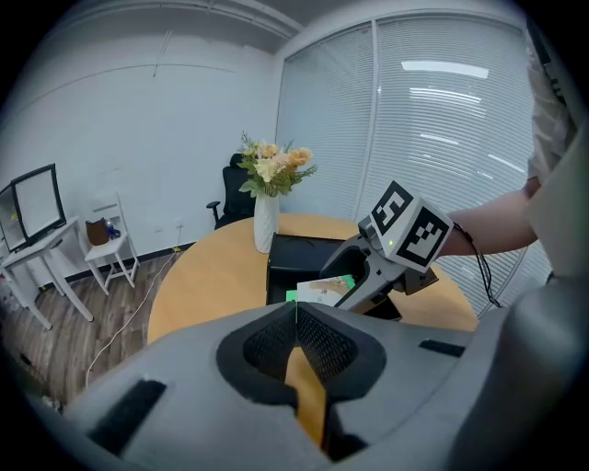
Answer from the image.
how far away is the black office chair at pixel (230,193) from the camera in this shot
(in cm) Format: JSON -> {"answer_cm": 150.1}
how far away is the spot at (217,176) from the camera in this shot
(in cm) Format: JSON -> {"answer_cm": 143.6}
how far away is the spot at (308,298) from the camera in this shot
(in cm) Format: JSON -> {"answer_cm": 21.3}
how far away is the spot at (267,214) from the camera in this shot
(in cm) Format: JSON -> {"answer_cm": 35.9}
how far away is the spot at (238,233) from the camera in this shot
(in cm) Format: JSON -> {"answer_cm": 51.9}
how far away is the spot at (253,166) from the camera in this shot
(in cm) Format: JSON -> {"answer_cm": 31.6}
